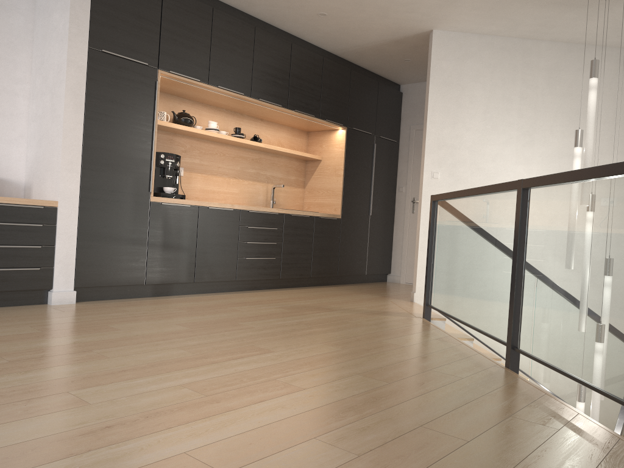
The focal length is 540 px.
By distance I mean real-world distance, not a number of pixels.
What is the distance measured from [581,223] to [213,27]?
373 cm

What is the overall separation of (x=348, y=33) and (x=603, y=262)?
4.13 metres

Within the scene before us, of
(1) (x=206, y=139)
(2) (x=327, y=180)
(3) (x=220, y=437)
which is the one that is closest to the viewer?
(3) (x=220, y=437)

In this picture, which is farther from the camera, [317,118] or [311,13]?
[317,118]

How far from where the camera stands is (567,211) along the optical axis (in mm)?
2426

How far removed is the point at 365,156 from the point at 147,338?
172 inches

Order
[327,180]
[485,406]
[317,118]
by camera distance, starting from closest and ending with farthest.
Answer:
[485,406] < [317,118] < [327,180]

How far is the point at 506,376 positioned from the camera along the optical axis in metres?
2.68

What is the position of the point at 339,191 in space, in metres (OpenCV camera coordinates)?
(0.33, -0.51, 6.47)

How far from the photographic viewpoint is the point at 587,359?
2214 mm

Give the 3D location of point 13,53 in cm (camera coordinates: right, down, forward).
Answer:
(-229, -138, 416)

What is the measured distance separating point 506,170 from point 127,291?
12.3 feet

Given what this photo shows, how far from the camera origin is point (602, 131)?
18.0ft

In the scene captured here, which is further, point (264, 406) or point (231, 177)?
point (231, 177)

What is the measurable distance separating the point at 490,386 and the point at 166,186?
3.29 metres

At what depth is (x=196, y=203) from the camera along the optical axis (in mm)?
4829

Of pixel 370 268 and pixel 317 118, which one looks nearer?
pixel 317 118

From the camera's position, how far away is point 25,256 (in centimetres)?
374

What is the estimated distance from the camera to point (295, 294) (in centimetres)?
543

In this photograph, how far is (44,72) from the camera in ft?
13.5

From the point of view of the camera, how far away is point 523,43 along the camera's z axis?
5.40 metres

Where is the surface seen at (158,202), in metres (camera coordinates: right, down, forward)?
(-1.29, -0.26, 4.55)

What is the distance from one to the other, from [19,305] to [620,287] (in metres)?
3.65
